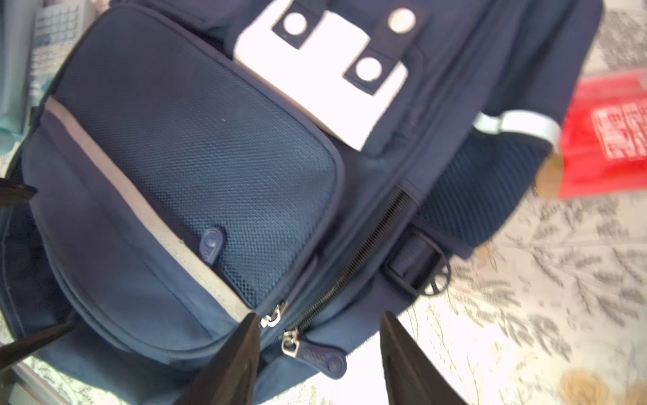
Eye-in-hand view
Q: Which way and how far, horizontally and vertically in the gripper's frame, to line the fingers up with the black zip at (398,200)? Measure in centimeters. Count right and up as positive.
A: (4.8, 2.7)
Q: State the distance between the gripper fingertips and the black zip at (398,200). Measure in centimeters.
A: 7.8
